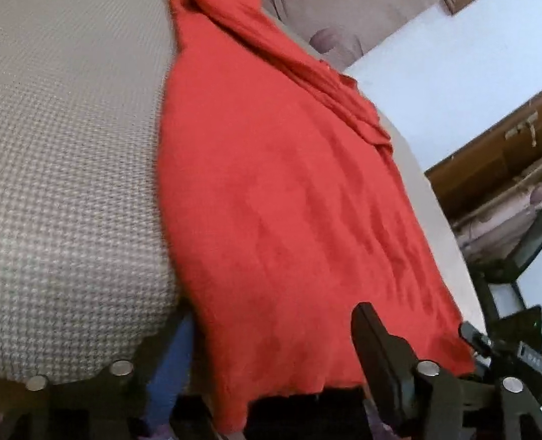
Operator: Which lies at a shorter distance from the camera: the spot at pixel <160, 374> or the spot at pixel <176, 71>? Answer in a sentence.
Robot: The nearer one is the spot at pixel <160, 374>.
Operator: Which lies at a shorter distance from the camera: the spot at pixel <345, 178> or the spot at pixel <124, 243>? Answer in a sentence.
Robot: The nearer one is the spot at pixel <124, 243>.
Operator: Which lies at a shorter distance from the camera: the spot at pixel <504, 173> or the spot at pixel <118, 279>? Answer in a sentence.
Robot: The nearer one is the spot at pixel <118, 279>.
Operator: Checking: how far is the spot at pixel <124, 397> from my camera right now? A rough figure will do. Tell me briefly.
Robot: Maybe 6 centimetres.
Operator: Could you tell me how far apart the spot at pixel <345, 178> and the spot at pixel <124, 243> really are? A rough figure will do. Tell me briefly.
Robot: Straight line: 22 centimetres.
